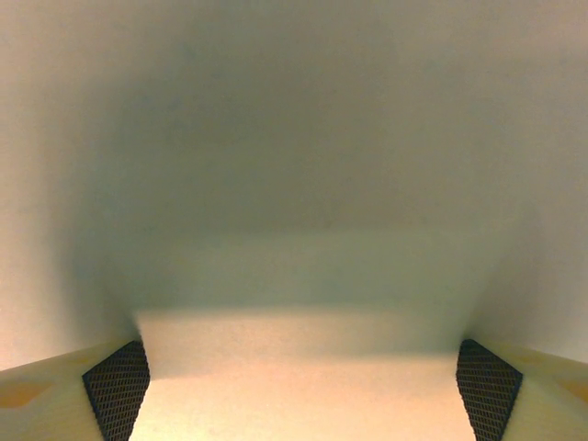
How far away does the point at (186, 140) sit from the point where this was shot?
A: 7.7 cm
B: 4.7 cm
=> A
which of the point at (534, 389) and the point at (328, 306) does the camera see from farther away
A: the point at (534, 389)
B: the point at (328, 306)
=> B
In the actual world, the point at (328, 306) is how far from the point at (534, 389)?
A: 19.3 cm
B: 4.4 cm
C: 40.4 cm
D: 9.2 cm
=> B
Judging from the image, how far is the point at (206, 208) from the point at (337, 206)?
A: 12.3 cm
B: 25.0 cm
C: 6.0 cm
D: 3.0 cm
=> D
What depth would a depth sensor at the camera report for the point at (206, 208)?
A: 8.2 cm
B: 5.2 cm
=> A
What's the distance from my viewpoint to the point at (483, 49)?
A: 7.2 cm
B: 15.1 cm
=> A
